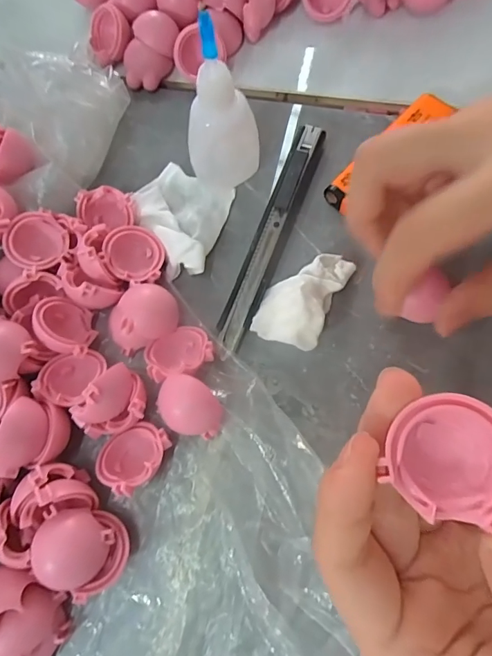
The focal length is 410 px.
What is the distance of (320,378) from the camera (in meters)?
0.197

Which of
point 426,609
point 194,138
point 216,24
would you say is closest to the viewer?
point 426,609

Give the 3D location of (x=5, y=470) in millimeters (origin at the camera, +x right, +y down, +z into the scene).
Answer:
(-99, 59, 170)

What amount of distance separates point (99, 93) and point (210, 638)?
0.852ft

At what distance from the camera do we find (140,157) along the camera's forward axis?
0.239m

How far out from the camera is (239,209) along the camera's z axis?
0.225 m

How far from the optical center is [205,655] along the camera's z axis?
16.8 centimetres

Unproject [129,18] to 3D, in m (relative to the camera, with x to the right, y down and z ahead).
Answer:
(-0.071, -0.189, 0.247)

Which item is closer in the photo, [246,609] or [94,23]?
[246,609]

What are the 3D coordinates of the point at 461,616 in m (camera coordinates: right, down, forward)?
(0.062, 0.083, 0.121)

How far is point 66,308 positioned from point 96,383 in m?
0.055

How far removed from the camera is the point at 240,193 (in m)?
0.227

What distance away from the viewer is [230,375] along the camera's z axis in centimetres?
19.4

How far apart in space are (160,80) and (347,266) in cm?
16.3

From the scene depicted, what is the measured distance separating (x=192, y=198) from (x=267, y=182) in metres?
0.043

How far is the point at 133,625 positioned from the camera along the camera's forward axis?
17.3cm

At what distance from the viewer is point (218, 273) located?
217mm

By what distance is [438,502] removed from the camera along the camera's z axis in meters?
0.102

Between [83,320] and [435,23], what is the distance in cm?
27.0

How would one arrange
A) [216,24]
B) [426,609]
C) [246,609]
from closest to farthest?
[426,609] → [246,609] → [216,24]

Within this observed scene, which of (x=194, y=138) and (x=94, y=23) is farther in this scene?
(x=94, y=23)

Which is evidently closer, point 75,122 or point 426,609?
point 426,609

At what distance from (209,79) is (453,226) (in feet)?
0.375
